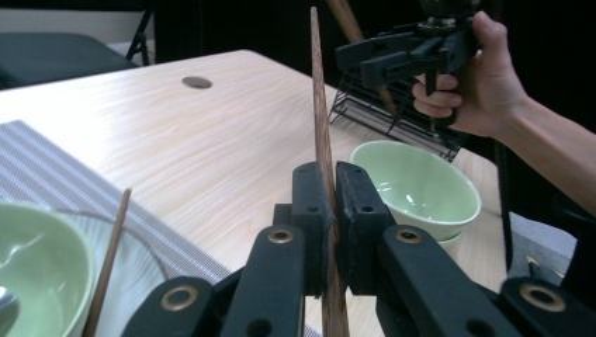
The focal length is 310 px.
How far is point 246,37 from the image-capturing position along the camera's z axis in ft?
4.712

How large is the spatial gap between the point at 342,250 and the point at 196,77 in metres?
0.524

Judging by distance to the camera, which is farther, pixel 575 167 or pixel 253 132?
pixel 253 132

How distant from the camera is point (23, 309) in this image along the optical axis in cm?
17.8

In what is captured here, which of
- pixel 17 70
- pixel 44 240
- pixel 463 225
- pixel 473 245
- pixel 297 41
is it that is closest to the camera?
pixel 44 240

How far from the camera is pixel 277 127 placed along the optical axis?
0.468 m

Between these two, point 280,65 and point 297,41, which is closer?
point 280,65

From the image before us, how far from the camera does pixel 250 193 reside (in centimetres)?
33.5

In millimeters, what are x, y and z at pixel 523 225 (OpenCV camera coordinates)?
(1243, 315, 1669)

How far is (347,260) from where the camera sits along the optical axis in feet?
0.254

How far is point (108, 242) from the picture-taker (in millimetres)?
219

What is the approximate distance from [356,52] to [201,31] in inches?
56.90

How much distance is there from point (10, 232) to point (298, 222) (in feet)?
0.624

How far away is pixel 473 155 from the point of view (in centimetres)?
59.0

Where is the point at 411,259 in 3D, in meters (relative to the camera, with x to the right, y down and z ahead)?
(0.023, 0.019, 0.062)

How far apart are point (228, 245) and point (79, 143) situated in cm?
20.5

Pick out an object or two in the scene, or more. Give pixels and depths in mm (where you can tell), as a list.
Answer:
- stacked green bowls (413, 187): 337 mm
- wooden chopstick (319, 106)

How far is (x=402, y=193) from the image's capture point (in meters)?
0.340
